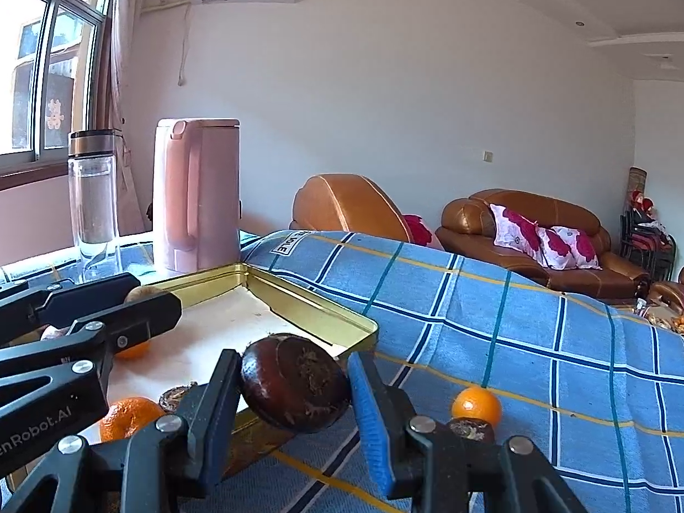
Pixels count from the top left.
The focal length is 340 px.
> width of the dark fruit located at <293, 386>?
3.8 centimetres
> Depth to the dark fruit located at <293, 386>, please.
10.2 centimetres
